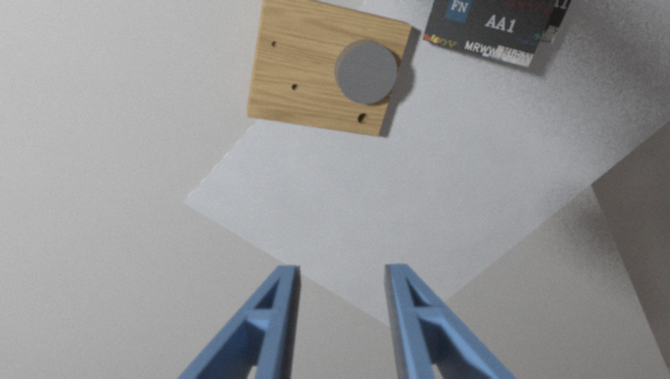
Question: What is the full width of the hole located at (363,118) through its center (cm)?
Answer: ~1.0 cm

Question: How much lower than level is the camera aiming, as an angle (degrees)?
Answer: ~57 degrees

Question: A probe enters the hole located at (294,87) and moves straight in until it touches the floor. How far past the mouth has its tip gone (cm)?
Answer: ~0.8 cm

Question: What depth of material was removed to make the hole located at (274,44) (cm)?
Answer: ~0.3 cm

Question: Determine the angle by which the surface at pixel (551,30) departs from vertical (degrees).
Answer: ~90 degrees

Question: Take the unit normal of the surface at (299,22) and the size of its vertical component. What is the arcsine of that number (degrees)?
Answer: ~90 degrees

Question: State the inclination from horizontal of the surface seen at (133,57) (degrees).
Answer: ~0 degrees

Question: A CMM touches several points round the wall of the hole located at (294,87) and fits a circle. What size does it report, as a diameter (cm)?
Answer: ~0.5 cm

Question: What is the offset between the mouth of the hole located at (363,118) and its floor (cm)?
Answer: ~1.5 cm

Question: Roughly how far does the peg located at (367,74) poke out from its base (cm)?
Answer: ~1.3 cm

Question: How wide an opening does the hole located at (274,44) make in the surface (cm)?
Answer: ~0.4 cm

